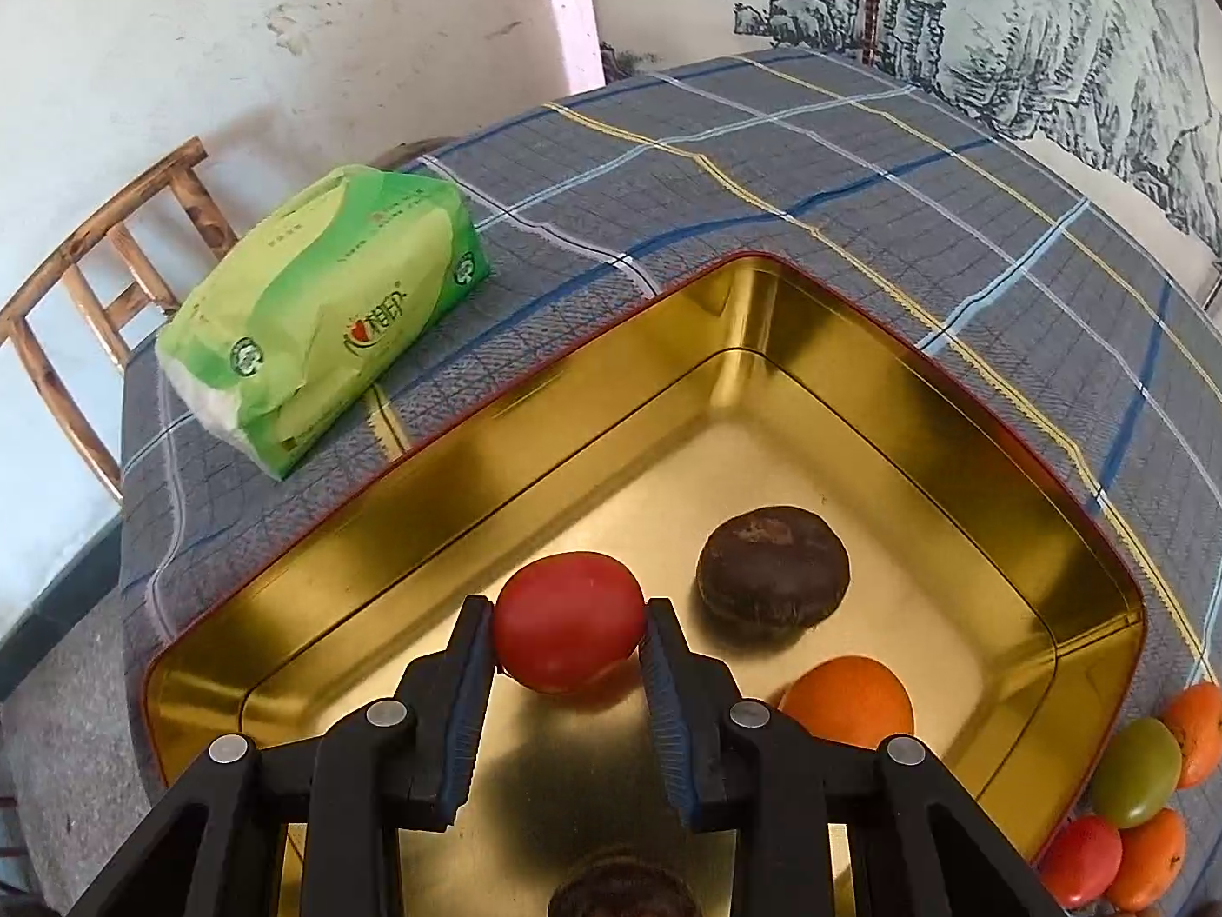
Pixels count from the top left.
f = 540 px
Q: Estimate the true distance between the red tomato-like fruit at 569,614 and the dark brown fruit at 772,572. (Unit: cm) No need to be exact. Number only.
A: 5
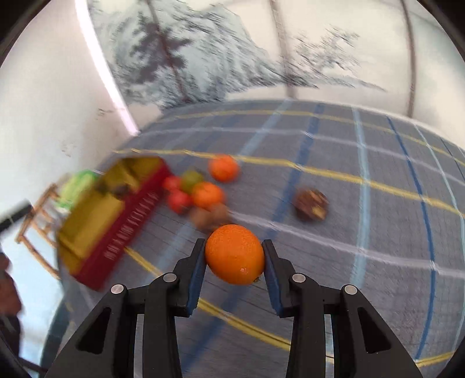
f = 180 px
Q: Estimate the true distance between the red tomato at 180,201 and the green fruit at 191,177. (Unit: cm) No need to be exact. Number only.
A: 4
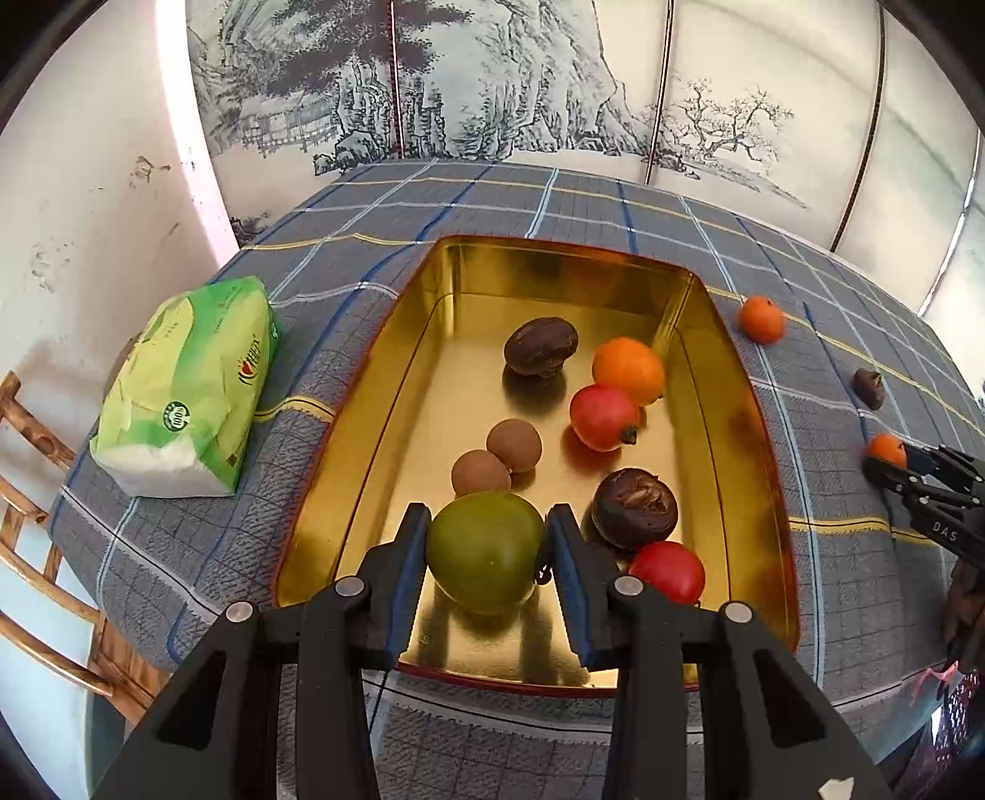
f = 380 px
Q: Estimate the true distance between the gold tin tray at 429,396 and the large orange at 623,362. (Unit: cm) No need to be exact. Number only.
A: 11
